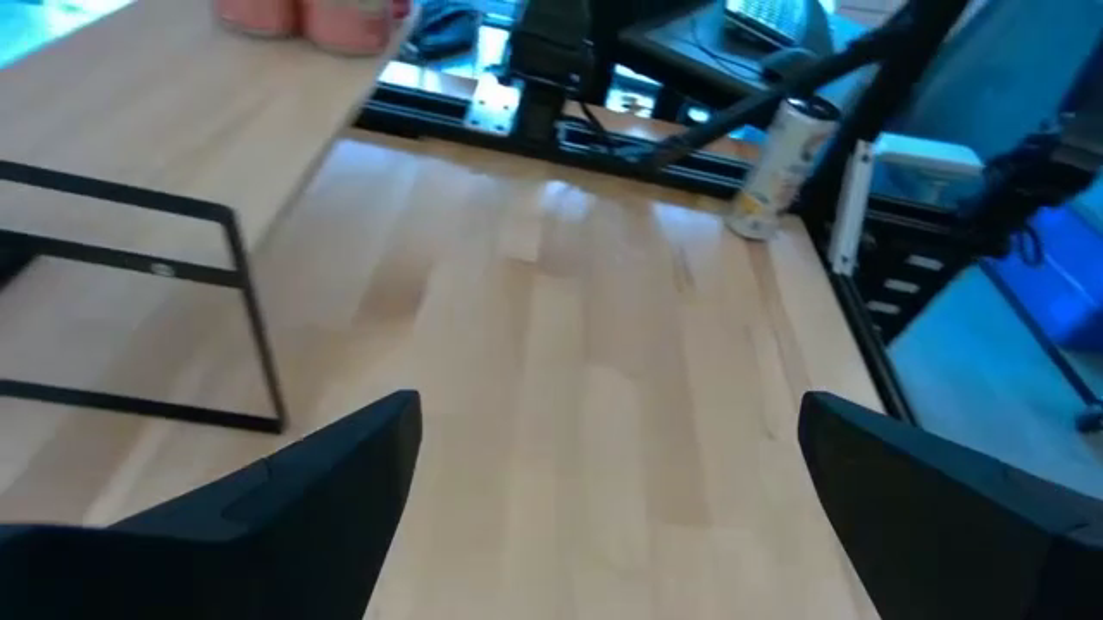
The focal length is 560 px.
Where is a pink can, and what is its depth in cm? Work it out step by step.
Position in the image: (347, 24)
Edges: (305, 27), (390, 27)
Size in pixels = 390 - 305 = 85 px
Actual size: about 6.3 cm
Depth = focal length * actual size / size in pixels = 560 * 6.3 / 85 = 41.5 cm
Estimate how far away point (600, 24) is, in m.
0.879
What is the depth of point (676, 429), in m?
0.436
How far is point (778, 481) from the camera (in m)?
0.422
